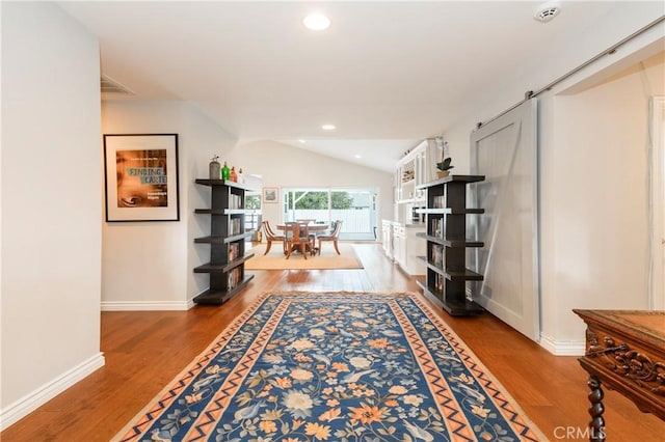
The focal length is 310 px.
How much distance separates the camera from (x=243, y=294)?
4035mm

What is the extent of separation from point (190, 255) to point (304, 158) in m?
7.51

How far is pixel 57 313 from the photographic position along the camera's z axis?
1786mm

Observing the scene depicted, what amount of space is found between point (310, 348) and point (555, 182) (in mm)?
2180

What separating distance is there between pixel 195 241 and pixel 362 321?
202cm

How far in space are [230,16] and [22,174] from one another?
140 cm

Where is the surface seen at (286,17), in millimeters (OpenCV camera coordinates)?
(-278, -1228, 1888)

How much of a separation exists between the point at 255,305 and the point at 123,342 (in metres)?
1.27

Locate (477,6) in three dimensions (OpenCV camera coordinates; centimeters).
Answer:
(82, -121, 178)

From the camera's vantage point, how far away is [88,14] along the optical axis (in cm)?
185

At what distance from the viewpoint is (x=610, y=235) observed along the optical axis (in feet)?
7.42

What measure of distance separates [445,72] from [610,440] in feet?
8.49

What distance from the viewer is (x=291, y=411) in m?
1.60

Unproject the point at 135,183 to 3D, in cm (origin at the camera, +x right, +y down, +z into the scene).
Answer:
(-210, -40, 335)

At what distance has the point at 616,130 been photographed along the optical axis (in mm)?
2244

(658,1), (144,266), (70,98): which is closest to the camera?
(658,1)

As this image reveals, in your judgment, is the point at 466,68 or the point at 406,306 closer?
the point at 466,68

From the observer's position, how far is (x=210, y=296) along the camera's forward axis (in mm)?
3574

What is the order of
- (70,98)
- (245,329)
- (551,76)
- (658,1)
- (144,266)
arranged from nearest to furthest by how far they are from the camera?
(658,1) < (70,98) < (551,76) < (245,329) < (144,266)

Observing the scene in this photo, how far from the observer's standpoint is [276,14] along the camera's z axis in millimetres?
1856

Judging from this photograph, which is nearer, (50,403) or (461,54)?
(50,403)

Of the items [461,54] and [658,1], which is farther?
[461,54]

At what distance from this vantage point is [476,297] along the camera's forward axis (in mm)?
3480
